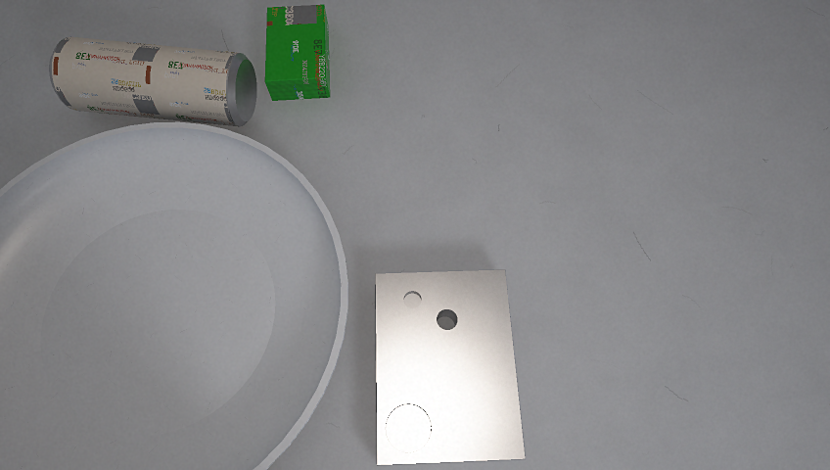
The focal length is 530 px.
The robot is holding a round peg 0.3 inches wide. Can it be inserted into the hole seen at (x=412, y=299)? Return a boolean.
True
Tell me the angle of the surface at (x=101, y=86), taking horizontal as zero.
50 deg
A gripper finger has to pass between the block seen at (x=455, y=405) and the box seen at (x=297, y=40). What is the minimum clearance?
6.2 inches
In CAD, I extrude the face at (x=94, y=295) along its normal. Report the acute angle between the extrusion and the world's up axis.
0 deg
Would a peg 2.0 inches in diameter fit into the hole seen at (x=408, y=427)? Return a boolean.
False
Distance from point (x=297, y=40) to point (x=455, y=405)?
11.6 inches
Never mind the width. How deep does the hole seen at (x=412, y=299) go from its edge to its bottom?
0.2 inches
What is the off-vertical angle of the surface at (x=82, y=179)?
57 deg
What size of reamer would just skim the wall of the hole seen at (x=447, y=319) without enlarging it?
0.5 inches
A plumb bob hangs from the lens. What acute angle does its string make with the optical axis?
22 deg
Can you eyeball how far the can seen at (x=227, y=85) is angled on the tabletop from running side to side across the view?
6 deg
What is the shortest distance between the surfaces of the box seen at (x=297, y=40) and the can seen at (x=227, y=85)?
0.3 inches
